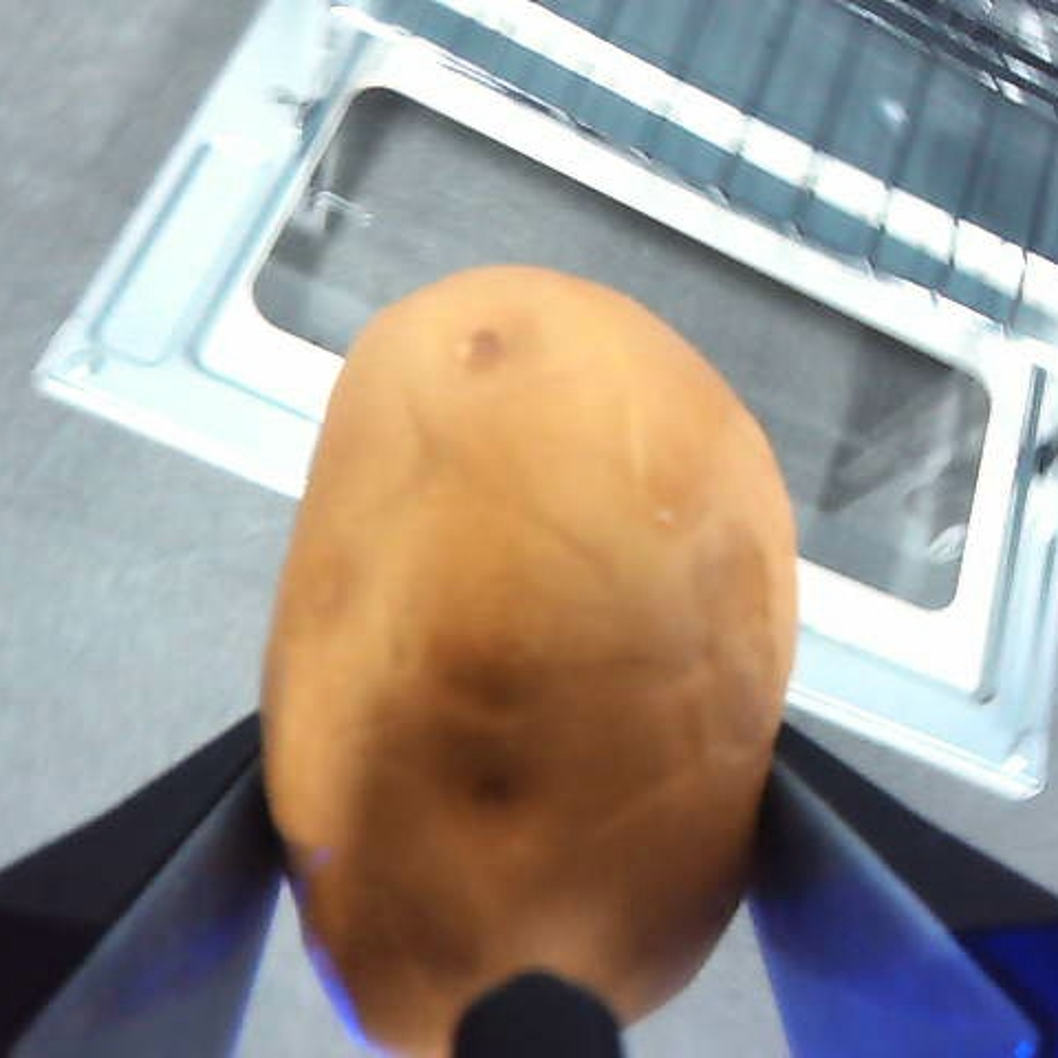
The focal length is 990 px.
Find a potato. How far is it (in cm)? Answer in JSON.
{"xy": [534, 627], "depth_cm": 8.3}
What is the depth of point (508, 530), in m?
0.085
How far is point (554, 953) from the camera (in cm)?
8.7
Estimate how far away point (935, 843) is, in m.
0.094
